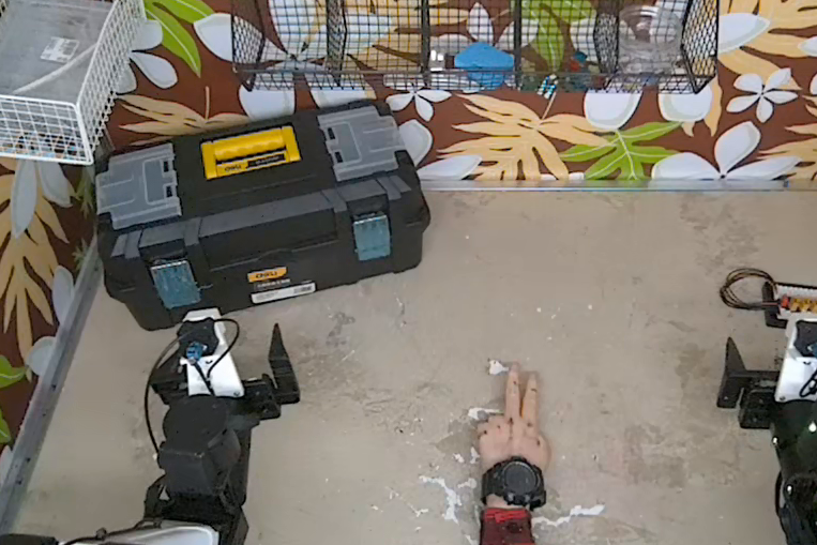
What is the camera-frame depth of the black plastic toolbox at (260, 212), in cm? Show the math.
True size ~ 24.1 cm
Opposite edges: (242, 123), (278, 300)
Size in the image = sqrt((278 - 242)**2 + (300 - 123)**2) = 181 px
Focal length ~ 780 px
Depth = focal length * true size / size in the image = 780 * 24.1 / 181 = 103.9 cm
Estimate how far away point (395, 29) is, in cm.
102.1
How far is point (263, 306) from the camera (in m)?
1.079
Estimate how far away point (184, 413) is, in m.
0.691
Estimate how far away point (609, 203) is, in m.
1.216
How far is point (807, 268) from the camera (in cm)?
115.1
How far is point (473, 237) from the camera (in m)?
1.174
